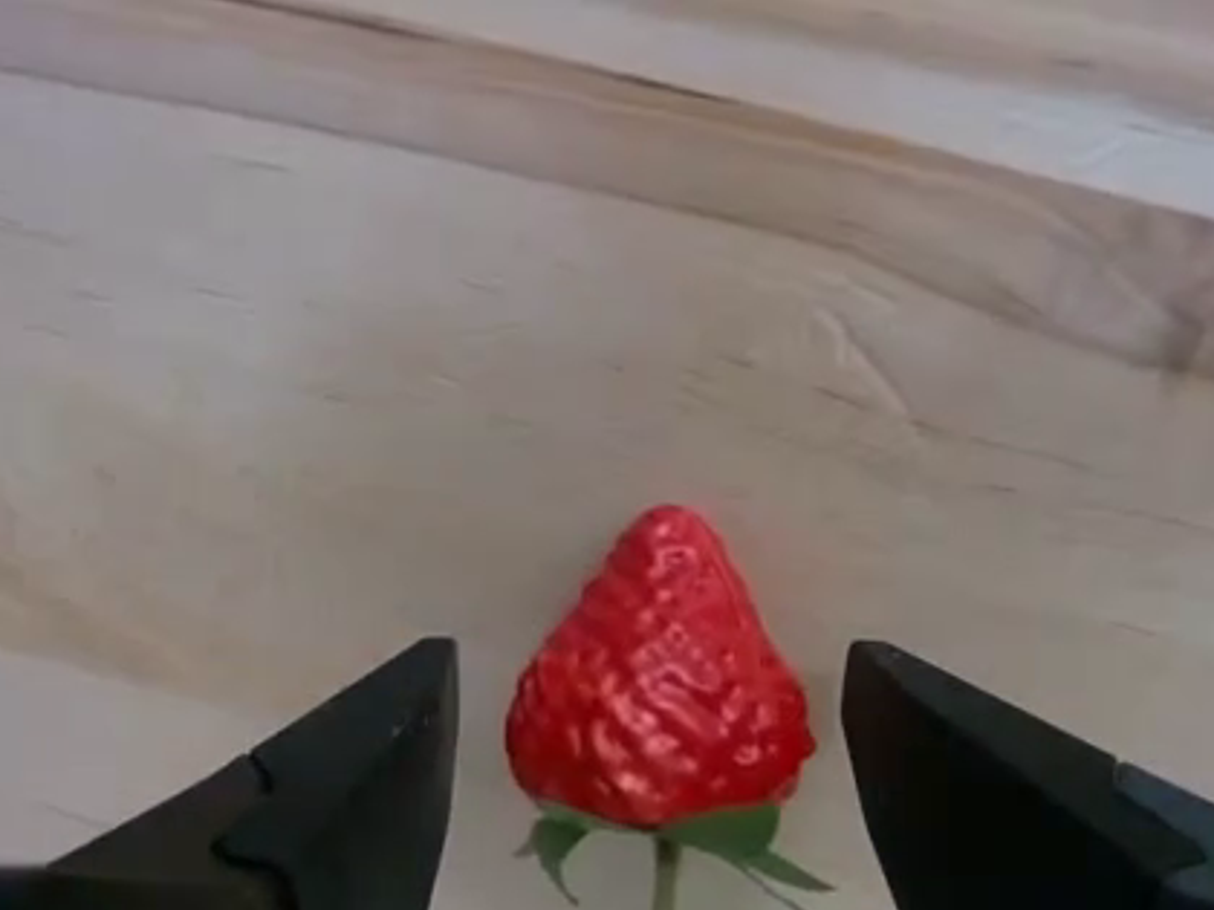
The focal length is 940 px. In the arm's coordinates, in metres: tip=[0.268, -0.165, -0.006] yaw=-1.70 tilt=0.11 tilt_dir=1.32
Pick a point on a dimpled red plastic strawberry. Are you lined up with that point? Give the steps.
Dimpled red plastic strawberry: at (660, 686)
Spot straight below the gripper: (672, 689)
Error right in the picture ≈ -0.001 m
Error up in the picture ≈ 0.009 m
Picture right, in the arm's axes = (cos(yaw), sin(yaw)) = (cos(-1.70), sin(-1.70)) = (-0.129, -0.992)
Picture up, in the arm's axes = (-sin(yaw), cos(yaw)) = (0.992, -0.129)
Move = error right · picture right + error up · picture up = -0.001 · (-0.129, -0.992) + 0.009 · (0.992, -0.129) = (0.009, 0.000) m
Target = tip + move = (0.268, -0.165) + (0.009, 0.000) = (0.277, -0.165) m
Distance to move = √(0.009² + 0.000²) = 0.009 m
Lined up (within 0.02 m)? 0.009 < 0.02, so yes
